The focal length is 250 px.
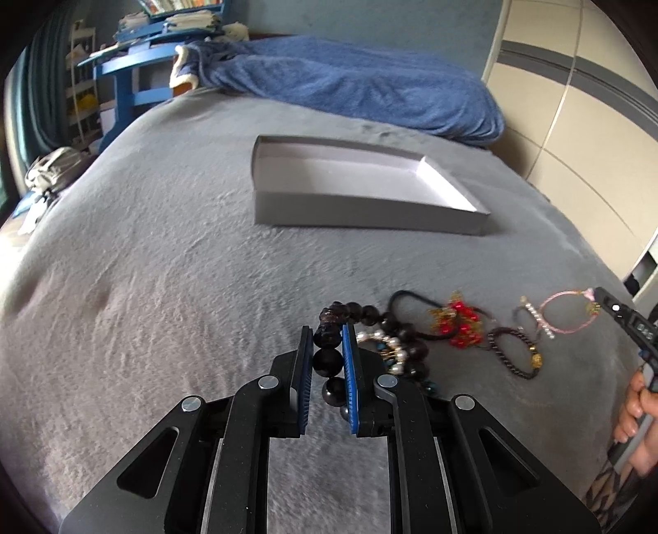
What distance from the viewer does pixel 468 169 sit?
574 mm

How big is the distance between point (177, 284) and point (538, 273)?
446mm

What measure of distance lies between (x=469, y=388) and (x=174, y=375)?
0.199 metres

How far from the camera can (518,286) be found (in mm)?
250

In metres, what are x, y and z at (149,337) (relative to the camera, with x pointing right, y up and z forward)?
(-0.119, -0.044, 0.133)

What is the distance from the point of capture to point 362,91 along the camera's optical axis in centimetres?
76.7

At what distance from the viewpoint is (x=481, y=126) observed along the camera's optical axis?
0.774 m

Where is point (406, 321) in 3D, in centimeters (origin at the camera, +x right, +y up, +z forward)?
(5.9, -3.8, 18.7)

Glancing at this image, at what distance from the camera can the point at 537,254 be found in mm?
329

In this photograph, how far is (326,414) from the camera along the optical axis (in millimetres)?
128

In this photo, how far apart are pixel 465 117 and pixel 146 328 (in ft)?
3.702

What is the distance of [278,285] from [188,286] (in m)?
0.070

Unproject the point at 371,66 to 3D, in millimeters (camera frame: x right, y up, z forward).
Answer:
(179, 879, 810)

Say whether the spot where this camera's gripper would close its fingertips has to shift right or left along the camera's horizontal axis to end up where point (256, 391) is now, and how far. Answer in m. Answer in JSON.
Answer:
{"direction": "left", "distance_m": 0.022}

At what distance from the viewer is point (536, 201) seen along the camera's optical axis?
1.895ft

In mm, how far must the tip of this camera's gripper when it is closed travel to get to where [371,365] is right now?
46

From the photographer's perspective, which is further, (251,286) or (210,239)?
(210,239)

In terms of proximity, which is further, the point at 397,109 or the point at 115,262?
the point at 397,109

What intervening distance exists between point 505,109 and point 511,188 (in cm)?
133.8

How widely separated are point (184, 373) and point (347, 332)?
0.335 feet

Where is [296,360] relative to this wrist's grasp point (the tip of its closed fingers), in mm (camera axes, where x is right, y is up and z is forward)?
(-12, 2, -43)

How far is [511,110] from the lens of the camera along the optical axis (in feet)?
3.792

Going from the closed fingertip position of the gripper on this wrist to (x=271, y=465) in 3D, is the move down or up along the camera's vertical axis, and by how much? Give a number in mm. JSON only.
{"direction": "down", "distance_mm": 66}

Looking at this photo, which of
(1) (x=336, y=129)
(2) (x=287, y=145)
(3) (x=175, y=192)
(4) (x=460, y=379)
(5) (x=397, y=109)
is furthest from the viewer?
(5) (x=397, y=109)

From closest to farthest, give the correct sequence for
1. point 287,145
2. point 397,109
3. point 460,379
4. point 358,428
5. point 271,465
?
point 358,428
point 271,465
point 460,379
point 287,145
point 397,109

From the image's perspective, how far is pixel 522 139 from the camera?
3.730ft

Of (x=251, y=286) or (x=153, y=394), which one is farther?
(x=251, y=286)
